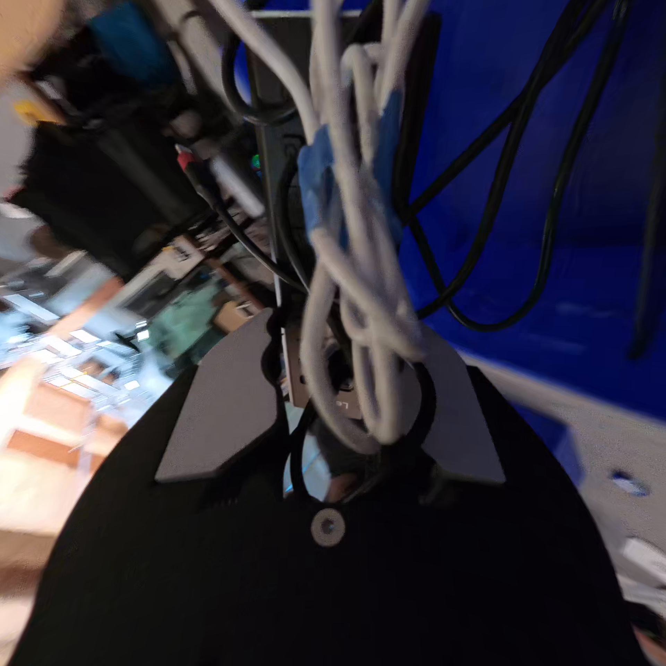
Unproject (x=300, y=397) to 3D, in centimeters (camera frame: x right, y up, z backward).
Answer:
(-1.9, -3.7, -16.2)

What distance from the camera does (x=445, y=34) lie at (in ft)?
0.509

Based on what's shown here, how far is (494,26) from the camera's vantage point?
14.0 cm

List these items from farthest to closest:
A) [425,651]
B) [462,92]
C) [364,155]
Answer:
1. [462,92]
2. [364,155]
3. [425,651]

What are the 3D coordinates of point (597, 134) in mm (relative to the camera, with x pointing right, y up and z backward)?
(137, 103, -145)

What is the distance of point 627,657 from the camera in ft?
0.129

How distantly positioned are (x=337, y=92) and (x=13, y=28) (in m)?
0.173

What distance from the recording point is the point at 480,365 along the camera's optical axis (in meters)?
0.425

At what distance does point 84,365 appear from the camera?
4.293 m

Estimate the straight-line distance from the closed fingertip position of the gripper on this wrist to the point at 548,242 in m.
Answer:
0.123

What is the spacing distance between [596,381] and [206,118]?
208.6 centimetres

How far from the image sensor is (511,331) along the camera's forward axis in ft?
0.611

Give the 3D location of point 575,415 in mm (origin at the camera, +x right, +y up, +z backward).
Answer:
(319, -108, -367)

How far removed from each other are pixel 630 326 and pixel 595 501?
0.646 meters

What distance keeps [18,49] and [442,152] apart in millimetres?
239

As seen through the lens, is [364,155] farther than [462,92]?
No

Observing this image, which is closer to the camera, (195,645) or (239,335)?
(195,645)

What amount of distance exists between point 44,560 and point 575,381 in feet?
11.869

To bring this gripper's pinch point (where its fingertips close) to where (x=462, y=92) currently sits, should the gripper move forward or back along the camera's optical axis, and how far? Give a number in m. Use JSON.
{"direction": "forward", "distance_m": 0.027}

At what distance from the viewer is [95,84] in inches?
55.06

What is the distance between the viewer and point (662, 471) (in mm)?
334

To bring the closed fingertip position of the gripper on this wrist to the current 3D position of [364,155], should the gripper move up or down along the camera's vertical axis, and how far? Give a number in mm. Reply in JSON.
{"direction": "up", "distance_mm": 38}

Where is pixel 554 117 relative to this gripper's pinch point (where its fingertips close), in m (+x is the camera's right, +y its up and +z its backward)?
(0.121, 0.106, -0.008)

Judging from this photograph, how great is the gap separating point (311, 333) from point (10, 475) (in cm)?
434.4

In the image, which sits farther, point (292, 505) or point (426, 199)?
point (426, 199)

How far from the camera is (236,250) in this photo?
3352mm

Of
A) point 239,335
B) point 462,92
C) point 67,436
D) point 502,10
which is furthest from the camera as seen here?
point 67,436
